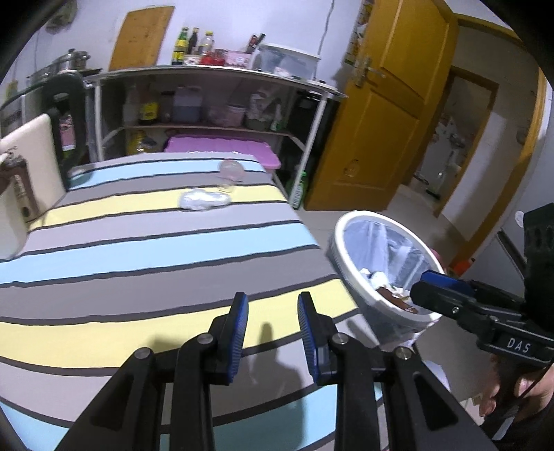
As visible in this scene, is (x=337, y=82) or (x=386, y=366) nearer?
(x=386, y=366)

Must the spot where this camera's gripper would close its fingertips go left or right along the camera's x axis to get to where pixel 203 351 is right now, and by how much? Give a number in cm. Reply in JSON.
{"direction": "left", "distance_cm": 2.7}

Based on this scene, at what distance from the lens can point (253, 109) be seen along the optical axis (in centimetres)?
103.5

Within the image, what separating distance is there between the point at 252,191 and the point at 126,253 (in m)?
0.22

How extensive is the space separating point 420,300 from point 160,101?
139.4 cm

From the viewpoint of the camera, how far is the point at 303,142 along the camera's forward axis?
1163 mm

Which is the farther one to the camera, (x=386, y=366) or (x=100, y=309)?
(x=100, y=309)

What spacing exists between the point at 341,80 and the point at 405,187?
6.642 ft

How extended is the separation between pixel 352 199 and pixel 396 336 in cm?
131.9

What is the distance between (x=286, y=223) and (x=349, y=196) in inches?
48.37

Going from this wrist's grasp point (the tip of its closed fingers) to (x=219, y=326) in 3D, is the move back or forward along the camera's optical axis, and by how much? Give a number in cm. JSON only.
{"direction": "back", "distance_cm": 3.9}

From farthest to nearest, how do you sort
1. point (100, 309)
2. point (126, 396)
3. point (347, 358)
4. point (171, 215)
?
point (171, 215) > point (100, 309) > point (347, 358) > point (126, 396)

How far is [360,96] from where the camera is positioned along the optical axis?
867mm

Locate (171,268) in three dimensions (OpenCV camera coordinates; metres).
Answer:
(-0.110, 0.029, 0.206)

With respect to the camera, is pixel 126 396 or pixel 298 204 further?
pixel 298 204

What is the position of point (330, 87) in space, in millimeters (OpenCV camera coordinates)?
(244, -674, 734)

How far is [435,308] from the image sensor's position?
4.34 inches

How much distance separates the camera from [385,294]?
33.6 centimetres

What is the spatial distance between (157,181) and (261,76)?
0.78 metres

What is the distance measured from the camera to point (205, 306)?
0.19 metres

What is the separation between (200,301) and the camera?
0.19 metres

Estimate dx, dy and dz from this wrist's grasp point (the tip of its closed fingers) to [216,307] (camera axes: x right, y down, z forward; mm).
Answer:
(-55, 28, 59)

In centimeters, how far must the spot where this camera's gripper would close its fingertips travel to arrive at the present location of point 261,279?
9.8

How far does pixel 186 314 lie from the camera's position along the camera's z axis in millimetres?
176

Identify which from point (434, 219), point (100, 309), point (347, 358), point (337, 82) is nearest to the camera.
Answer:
point (347, 358)

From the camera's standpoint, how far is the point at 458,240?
1.90 metres

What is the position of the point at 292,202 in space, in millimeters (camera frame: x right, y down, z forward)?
(103, -234, 1260)
